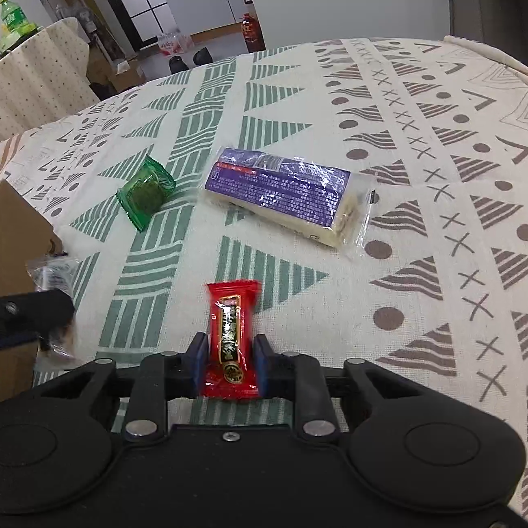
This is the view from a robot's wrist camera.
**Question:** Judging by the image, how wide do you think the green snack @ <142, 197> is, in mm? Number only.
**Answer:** 50

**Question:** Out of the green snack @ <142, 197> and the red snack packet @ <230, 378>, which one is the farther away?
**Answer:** green snack

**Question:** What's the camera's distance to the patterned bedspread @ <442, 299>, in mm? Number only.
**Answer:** 141

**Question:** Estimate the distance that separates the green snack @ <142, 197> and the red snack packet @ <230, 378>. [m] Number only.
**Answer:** 0.176

